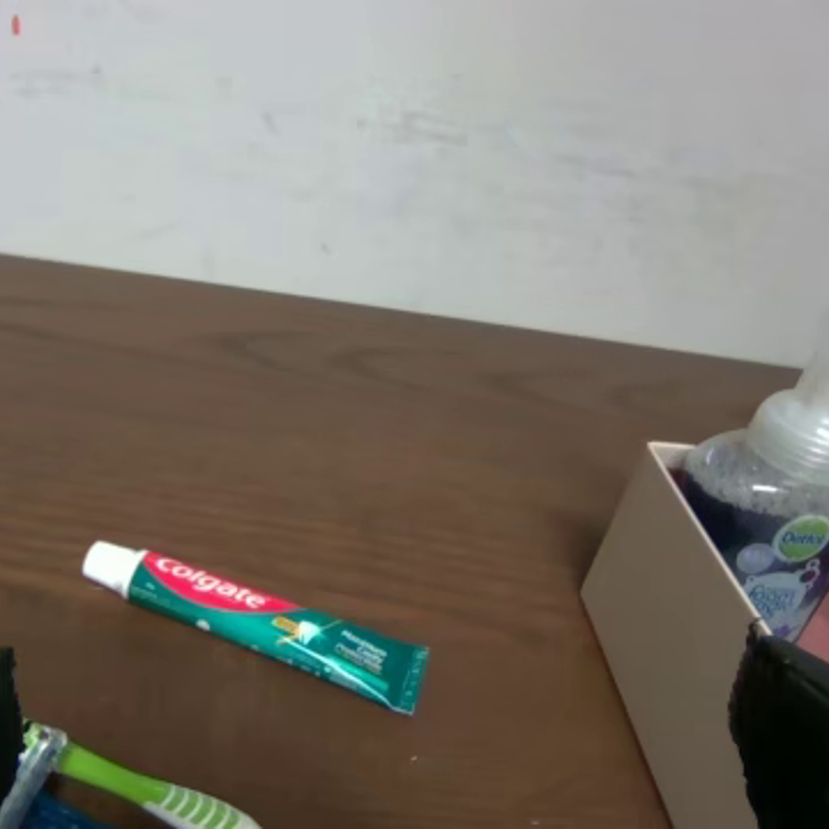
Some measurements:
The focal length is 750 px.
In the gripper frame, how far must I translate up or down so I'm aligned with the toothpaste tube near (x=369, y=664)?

Down by 14.4 cm.

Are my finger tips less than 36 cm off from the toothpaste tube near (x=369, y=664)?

Yep.

